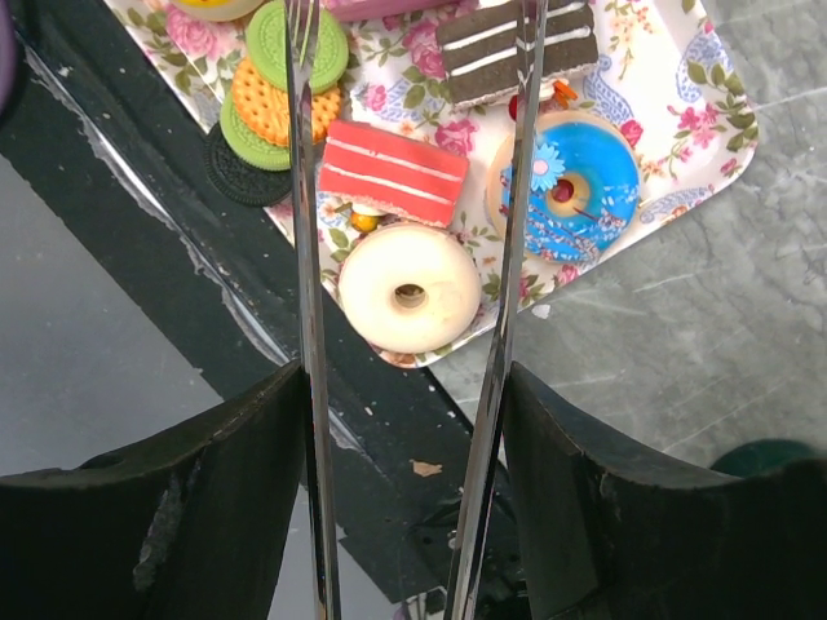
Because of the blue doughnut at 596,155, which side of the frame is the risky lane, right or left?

right

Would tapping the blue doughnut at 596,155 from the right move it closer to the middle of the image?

yes

